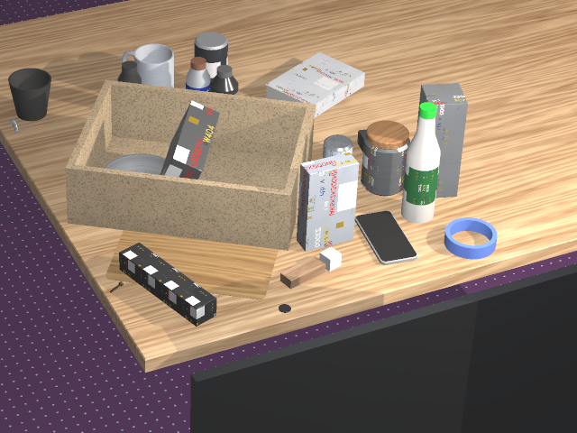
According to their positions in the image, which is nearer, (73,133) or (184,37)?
(73,133)

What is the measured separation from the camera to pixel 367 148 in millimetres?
3179

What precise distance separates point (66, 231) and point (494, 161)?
0.835 meters

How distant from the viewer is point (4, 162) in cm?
464.9

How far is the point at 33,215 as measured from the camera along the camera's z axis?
446.4 cm

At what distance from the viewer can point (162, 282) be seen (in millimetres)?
2923

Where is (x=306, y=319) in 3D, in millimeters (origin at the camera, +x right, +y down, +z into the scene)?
(31, 174, 2940)

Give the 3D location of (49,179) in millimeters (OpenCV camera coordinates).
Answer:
(-443, -69, 3223)

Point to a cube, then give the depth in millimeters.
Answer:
(331,258), 3017 millimeters

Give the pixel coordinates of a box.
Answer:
[191, 142]

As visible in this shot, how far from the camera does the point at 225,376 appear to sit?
2.596 m

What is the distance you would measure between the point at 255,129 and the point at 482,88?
0.535 meters

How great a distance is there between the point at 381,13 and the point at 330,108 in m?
0.411

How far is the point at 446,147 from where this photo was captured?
315.9cm

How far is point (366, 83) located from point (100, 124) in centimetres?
60.6

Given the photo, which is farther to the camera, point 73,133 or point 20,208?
point 20,208

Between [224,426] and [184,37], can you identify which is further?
[184,37]

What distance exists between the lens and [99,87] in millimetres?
3489

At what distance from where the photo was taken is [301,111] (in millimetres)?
3243
